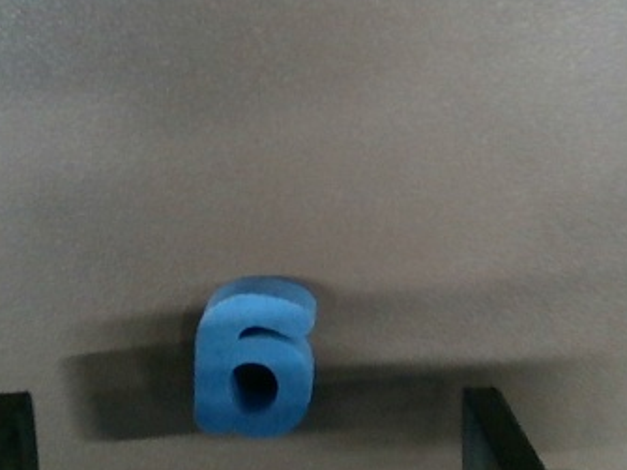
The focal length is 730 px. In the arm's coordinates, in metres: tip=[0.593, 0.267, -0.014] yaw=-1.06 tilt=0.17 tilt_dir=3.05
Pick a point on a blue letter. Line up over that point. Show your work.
Blue letter: pixel (253, 360)
Spot straight below the gripper: (250, 399)
Offset right in the picture ≈ 0.004 m
Offset up in the picture ≈ 0.021 m
Picture right, in the arm's axes = (cos(yaw), sin(yaw)) = (cos(-1.06), sin(-1.06)) = (0.489, -0.872)
Picture up, in the arm's axes = (-sin(yaw), cos(yaw)) = (0.872, 0.489)
Move = offset right × picture right + offset up × picture up = 0.004 × (0.489, -0.872) + 0.021 × (0.872, 0.489) = (0.020, 0.007) m
New position = tip + move = (0.593, 0.267) + (0.020, 0.007) = (0.613, 0.274) m
Length of the move = √(0.020² + 0.007²) = 0.021 m
Already lined up (within 0.02 m)? 0.021 ≥ 0.02, so no
